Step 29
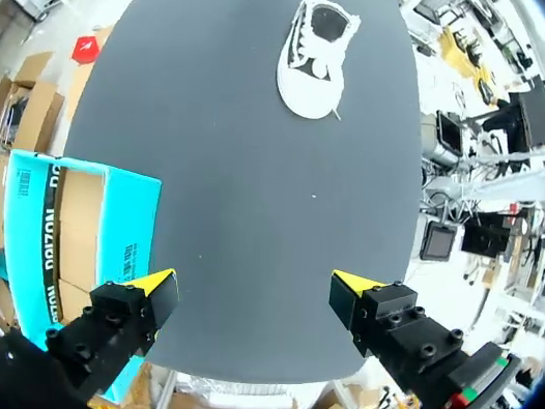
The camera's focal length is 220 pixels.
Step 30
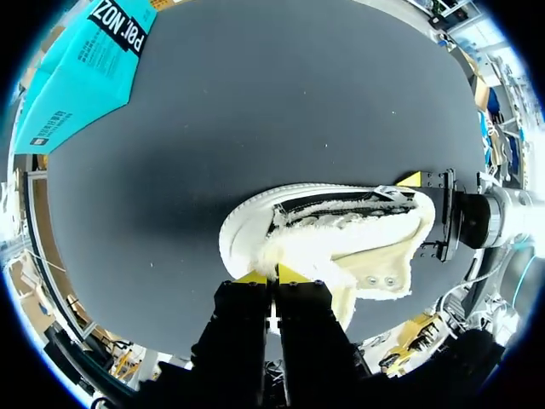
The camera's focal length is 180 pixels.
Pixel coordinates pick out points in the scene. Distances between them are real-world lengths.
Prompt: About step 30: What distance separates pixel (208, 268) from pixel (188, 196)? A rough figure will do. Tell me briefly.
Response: Roughly 9 cm.

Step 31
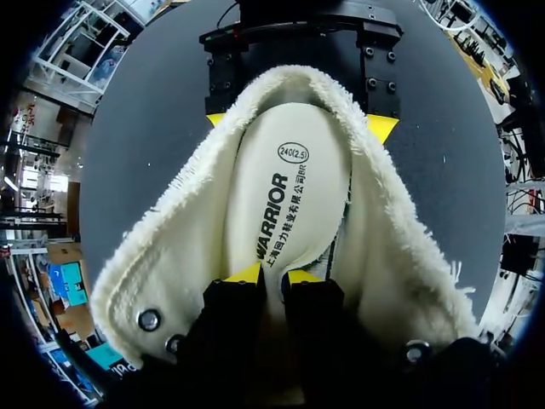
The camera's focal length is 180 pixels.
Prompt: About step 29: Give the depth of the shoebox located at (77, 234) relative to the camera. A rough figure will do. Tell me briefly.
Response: Around 27 cm.

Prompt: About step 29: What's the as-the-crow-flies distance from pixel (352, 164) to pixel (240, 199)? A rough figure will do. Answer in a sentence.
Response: It's about 19 cm.

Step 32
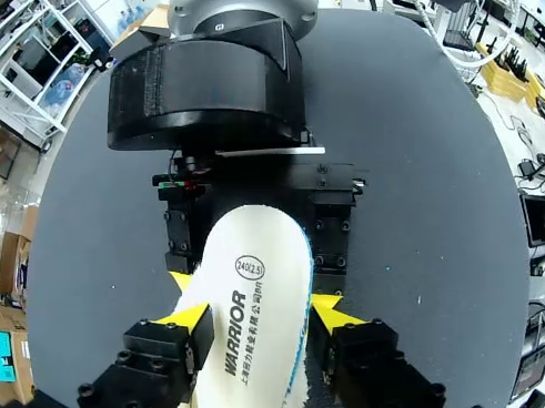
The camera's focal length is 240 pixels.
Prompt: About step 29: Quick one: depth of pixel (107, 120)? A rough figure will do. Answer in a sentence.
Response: The depth is 28 cm.

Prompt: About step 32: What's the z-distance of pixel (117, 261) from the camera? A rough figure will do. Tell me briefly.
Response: 19 cm.

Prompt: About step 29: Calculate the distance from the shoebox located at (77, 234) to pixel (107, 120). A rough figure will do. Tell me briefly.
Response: Roughly 21 cm.

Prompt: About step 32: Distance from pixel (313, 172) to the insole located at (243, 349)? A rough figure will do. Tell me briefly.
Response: Looks like 9 cm.

